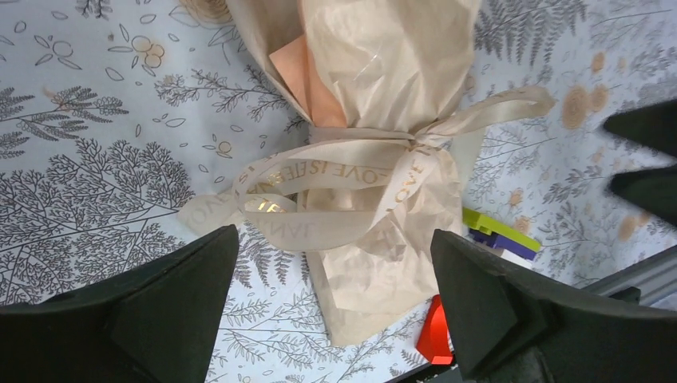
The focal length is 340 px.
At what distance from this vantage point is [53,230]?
19.1 cm

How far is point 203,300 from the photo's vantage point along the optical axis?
114 mm

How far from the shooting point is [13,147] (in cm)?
17.7

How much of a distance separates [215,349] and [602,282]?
1.619 feet

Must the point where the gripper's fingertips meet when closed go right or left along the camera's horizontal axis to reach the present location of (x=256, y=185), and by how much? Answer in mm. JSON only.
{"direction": "left", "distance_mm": 49}

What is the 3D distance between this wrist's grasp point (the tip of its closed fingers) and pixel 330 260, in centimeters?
6.3

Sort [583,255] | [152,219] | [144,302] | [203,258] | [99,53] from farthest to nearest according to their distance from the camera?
[583,255]
[152,219]
[99,53]
[203,258]
[144,302]

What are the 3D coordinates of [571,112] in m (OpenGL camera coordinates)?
(0.246, 0.088, -0.362)

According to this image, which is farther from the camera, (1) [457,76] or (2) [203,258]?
(1) [457,76]

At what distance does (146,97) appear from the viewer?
7.76 inches

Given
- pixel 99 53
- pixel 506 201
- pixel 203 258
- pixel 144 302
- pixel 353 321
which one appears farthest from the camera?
pixel 506 201

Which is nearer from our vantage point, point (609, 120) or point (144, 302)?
point (144, 302)

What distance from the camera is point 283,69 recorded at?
192mm

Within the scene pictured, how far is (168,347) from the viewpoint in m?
0.090

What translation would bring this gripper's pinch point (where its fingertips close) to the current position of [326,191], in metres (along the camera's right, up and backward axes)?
(-0.007, 0.021, -0.074)

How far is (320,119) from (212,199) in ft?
0.278

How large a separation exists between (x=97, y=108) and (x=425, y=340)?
31.9 cm

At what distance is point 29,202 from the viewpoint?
184mm

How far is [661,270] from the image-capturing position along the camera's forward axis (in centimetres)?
53.2

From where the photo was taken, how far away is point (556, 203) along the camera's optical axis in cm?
38.3

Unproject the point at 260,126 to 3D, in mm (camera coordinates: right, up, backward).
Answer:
(-53, 46, -228)

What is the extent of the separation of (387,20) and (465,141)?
155 mm

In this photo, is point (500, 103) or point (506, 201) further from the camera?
point (506, 201)

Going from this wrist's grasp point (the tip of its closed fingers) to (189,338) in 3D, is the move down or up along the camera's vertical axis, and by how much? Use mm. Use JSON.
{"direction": "down", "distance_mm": 25}

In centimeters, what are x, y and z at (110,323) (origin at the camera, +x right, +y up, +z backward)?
(-4.6, -2.6, -6.7)

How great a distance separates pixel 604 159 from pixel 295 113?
0.388m

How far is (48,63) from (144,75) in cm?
4.3
